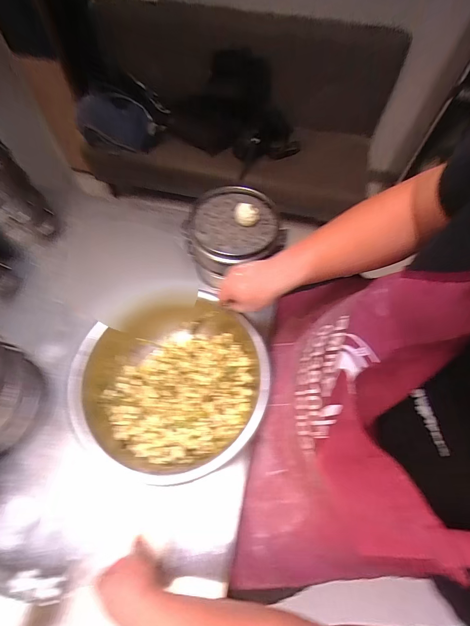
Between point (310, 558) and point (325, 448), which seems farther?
point (310, 558)

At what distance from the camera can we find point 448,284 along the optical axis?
9.69 inches

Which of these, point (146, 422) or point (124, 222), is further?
point (124, 222)

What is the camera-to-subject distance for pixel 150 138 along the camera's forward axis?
6.288 ft

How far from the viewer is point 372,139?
5.855ft

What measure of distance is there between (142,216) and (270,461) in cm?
68.4

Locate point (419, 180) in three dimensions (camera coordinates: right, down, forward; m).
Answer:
(0.230, -0.166, 0.380)

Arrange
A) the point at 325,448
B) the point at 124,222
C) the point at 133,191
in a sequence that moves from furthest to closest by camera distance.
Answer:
the point at 133,191
the point at 124,222
the point at 325,448

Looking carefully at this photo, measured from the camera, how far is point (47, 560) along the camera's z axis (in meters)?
0.48

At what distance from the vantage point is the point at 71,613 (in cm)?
46.7

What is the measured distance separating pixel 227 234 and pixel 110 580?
22.95 inches

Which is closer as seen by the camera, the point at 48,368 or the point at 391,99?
the point at 48,368

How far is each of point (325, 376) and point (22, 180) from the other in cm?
78.5

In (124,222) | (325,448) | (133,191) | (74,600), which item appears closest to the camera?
(325,448)

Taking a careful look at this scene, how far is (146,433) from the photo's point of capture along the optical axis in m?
0.52

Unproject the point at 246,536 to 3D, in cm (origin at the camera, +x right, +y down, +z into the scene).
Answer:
(1.9, 38.2, 52.0)

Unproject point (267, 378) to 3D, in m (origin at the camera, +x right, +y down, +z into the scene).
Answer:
(0.054, 0.108, 0.499)

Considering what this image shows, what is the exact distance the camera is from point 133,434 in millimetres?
520

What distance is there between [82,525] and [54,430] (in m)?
0.17

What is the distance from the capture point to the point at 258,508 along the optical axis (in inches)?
19.99

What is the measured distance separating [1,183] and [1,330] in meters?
0.30

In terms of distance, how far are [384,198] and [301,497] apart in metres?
0.44

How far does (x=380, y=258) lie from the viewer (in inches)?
16.69
